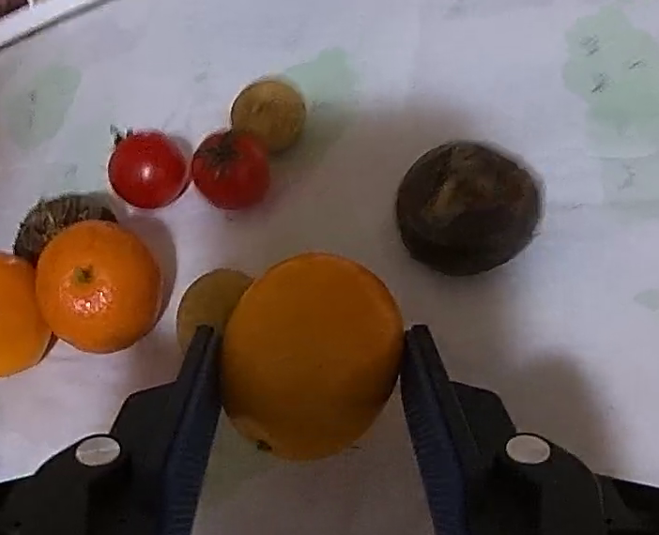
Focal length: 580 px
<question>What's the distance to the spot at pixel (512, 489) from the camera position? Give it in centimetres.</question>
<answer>7.5 centimeters.</answer>
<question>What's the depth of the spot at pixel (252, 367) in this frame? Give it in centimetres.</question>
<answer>10.9 centimeters.</answer>
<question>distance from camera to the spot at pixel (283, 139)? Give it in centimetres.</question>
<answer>19.7 centimeters.</answer>
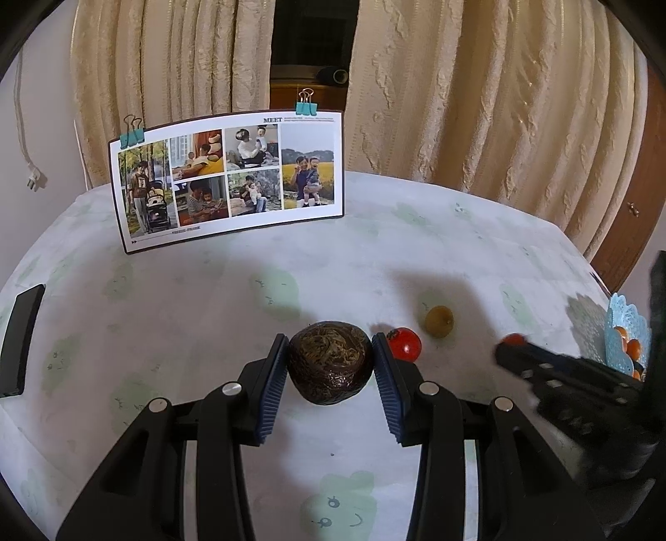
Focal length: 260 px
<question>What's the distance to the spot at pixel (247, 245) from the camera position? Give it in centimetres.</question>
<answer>27.6 centimeters.</answer>
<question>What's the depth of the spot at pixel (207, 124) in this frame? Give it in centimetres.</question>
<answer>22.6 centimeters.</answer>
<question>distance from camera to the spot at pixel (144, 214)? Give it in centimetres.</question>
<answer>23.7 centimeters.</answer>
